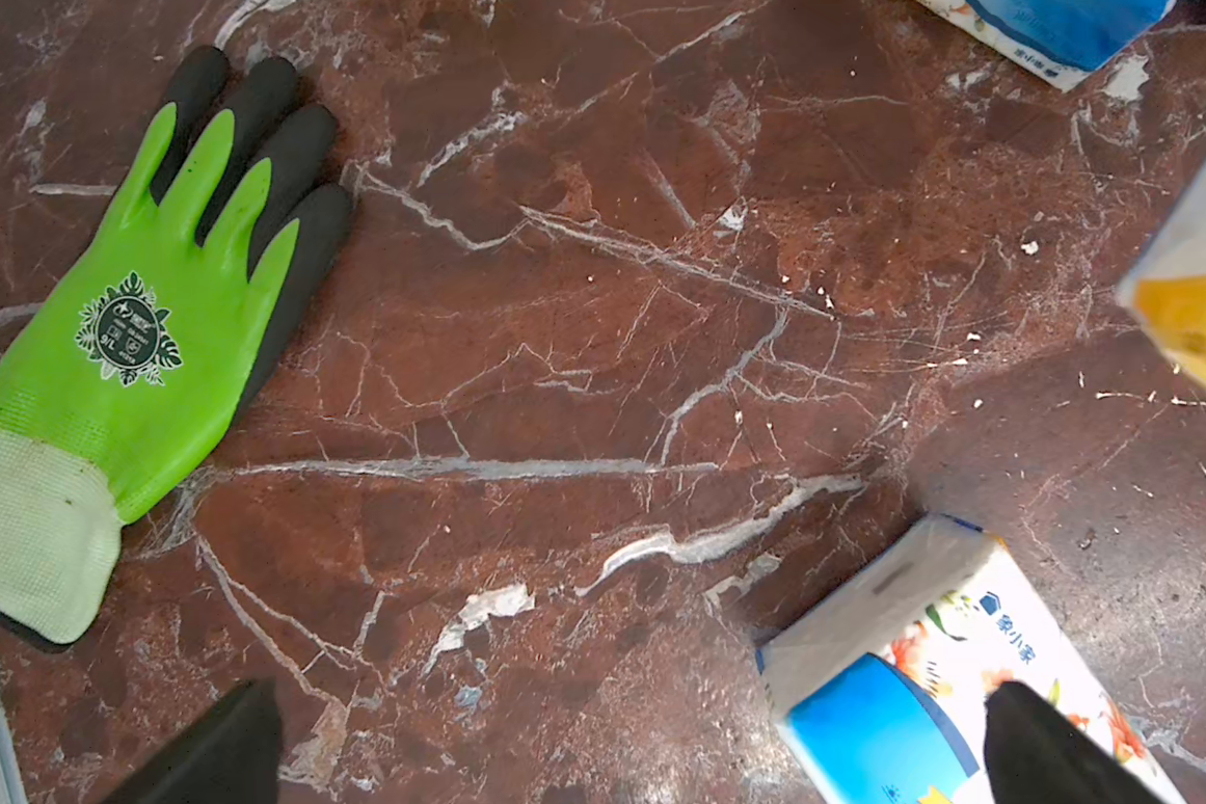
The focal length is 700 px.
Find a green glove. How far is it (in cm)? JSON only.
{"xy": [153, 341], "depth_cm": 29.2}
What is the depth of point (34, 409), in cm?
29.1
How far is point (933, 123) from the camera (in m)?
0.297
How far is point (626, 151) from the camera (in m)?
0.304
